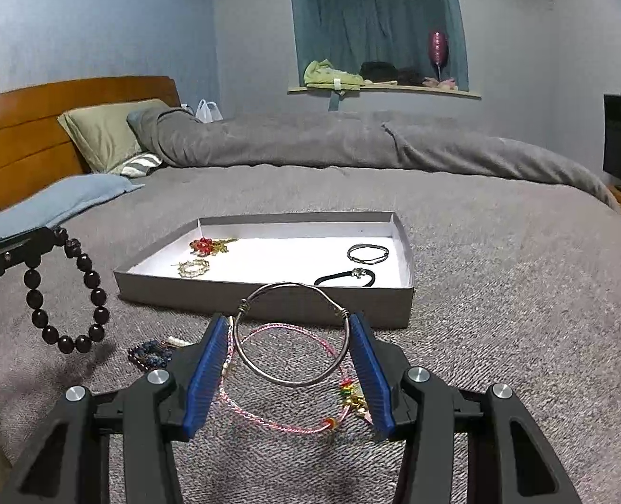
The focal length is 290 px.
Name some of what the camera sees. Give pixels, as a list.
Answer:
- stiff bangle (295, 334)

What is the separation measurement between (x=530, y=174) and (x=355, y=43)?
2.52 m

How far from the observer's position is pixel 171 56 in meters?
1.60

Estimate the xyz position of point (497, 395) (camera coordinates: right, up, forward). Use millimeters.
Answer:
(54, -40, 63)

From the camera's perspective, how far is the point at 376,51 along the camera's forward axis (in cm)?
235.4

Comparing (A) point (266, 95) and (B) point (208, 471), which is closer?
(B) point (208, 471)

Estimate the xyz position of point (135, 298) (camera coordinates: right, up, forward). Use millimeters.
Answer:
(-181, -49, 262)

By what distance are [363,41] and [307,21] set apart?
2.071 ft

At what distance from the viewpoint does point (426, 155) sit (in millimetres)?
748

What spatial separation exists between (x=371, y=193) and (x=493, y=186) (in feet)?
1.08

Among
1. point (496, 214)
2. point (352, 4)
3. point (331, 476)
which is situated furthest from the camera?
point (352, 4)

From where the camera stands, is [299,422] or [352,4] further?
[352,4]

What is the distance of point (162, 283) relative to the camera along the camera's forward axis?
0.24 m

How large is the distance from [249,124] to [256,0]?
1768 millimetres

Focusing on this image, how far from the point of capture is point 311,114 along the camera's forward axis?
134.8 centimetres

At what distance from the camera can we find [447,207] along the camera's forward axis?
48.3cm

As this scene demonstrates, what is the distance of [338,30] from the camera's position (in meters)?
2.31

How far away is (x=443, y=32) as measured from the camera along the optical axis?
1952mm
